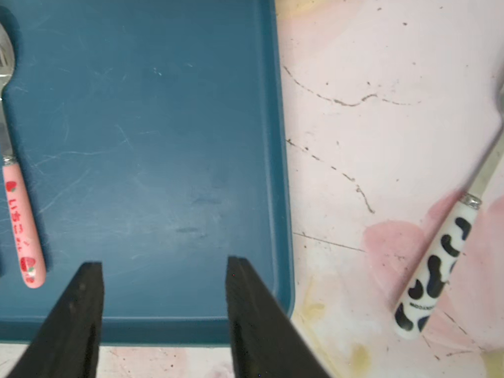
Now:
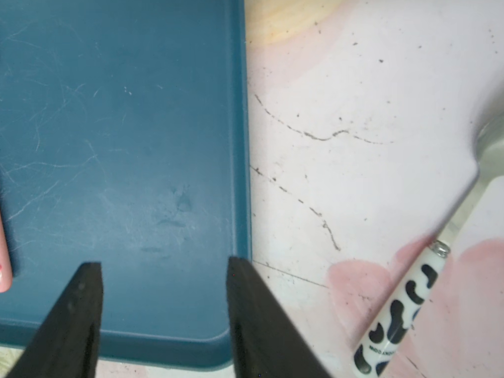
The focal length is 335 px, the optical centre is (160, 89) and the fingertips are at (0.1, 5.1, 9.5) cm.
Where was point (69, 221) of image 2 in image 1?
[102, 208]
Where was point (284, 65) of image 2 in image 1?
[311, 35]
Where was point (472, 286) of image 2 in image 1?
[503, 235]
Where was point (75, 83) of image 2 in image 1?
[102, 69]
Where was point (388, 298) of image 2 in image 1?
[424, 254]
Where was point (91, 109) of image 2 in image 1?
[120, 93]
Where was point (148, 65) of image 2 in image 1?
[177, 45]
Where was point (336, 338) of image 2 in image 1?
[374, 300]
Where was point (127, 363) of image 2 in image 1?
[166, 348]
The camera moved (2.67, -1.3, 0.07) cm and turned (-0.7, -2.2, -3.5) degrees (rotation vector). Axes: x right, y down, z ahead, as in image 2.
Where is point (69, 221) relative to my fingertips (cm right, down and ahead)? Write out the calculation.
Match in image 1: (102, 208)
Lens distortion: small
Corrected for the turn = (102, 208) rotated by (0.7, 2.2, 3.5) degrees = (108, 199)
Disparity in x = 108 - 69 = 39 px
Pixels from centre = 108 - 160 = -52 px
Depth = (focal length · move right - pixels from centre · move ahead) / disparity = (335 · 2.67 - (-52) · 0.07) / 39 = (894.45 - (-3.64)) / 39 = 898.09 / 39 = 23.0 cm
Right of the camera ≈ -6.3 cm
Down from the camera ≈ 8.4 cm
From the fingertips = (right, down, depth) - fingertips = (-6.3, 8.4, 23.0) - (0.1, 5.1, 9.5) = (-6.4, 3.3, 13.5) cm
Would the fingertips close on that exact spot? no
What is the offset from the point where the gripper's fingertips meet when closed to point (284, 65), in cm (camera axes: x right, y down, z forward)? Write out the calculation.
Match in image 1: (311, 35)
Lens distortion: small
Corrected for the turn = (311, 35) rotated by (0.7, 2.2, 3.5) degrees = (330, 40)
Disparity in x = 330 - 284 = 46 px
Pixels from centre = 330 - 160 = 170 px
Depth = (focal length · move right - pixels from centre · move ahead) / disparity = (335 · 2.67 - 170 · 0.07) / 46 = (894.45 - 11.9) / 46 = 882.55 / 46 = 19.2 cm
Right of the camera = (x - centre x) · depth / focal length = (284 - 160) · 19.2 / 335 = 7.1 cm
Down from the camera = (y - centre y) · depth / focal length = (65 - 89) · 19.2 / 335 = -1.4 cm
From the fingertips = (right, down, depth) - fingertips = (7.1, -1.4, 19.2) - (0.1, 5.1, 9.5) = (7.0, -6.5, 9.7) cm
Would the fingertips close on that exact spot? no
